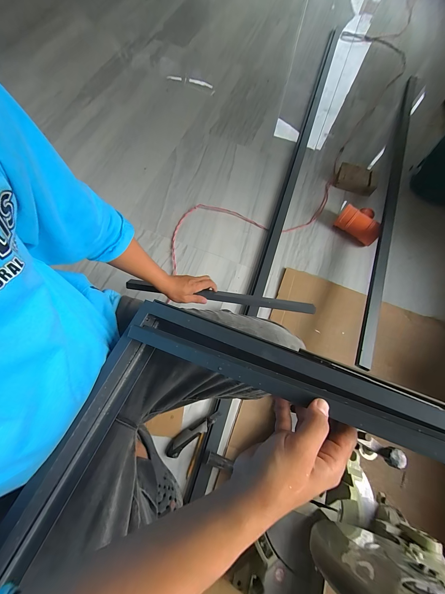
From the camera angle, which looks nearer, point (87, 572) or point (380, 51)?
point (87, 572)

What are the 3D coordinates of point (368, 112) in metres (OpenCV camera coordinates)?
(0.671, -0.848, 1.100)

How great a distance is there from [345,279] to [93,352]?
859mm

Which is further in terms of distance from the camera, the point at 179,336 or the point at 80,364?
the point at 179,336

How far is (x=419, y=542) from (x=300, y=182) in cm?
109.4

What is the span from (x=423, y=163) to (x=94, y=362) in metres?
1.39

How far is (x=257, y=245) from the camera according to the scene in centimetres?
91.1

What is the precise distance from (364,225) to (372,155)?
1.42m

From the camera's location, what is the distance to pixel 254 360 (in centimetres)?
29.9

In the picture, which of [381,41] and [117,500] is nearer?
[117,500]

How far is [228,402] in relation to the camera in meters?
0.68

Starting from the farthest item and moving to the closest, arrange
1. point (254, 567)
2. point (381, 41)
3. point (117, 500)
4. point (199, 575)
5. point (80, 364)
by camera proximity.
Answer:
point (381, 41), point (254, 567), point (117, 500), point (80, 364), point (199, 575)

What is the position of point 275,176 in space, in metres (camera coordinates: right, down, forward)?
(0.230, -0.526, 1.044)

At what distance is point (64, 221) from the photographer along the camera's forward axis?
29.4 centimetres

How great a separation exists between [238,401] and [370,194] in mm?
978

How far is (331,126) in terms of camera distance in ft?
3.89

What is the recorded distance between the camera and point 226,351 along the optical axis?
31.2 cm

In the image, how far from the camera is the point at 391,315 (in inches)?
33.41

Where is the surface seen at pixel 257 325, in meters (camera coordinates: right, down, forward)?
(0.060, 0.049, 0.408)

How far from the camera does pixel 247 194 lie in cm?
105.8

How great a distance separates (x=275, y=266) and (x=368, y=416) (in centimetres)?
69.4

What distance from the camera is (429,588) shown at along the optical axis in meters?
0.31

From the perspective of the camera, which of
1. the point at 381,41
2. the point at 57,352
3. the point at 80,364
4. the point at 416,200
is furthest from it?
the point at 381,41
